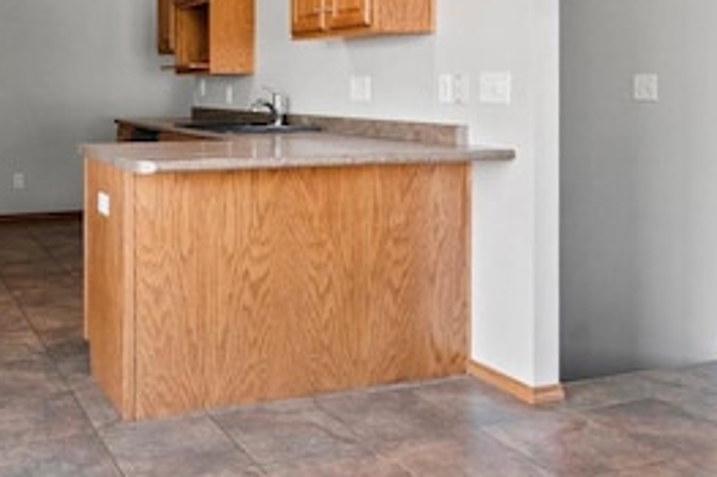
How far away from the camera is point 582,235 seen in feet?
15.7

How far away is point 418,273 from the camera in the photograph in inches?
139

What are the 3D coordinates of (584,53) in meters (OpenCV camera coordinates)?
(1.14, -0.97, 4.60)

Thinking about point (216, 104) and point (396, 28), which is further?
point (216, 104)

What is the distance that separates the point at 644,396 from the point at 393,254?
1054 millimetres

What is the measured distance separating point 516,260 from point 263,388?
1070mm

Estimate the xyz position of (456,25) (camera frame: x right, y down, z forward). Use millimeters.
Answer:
(398, -889, 3609)

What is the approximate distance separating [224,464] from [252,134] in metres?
2.24

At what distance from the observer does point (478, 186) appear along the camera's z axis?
11.8 feet

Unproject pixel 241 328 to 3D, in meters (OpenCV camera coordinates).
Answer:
(-0.43, 0.32, 3.17)

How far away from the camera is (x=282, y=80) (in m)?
5.16

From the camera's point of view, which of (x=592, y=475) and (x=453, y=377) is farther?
(x=453, y=377)

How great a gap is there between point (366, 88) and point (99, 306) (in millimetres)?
1770

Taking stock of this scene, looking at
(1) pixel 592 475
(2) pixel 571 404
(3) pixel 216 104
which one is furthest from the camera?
(3) pixel 216 104

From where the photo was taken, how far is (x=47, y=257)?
550cm

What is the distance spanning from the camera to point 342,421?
312 cm

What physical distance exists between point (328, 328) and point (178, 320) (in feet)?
1.97

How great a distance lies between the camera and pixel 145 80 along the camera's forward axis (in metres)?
7.35

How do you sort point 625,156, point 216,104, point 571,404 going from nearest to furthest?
point 571,404, point 625,156, point 216,104

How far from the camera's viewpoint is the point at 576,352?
4.94 m

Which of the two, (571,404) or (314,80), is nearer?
(571,404)

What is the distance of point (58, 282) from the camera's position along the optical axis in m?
4.86

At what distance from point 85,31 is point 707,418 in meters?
5.56
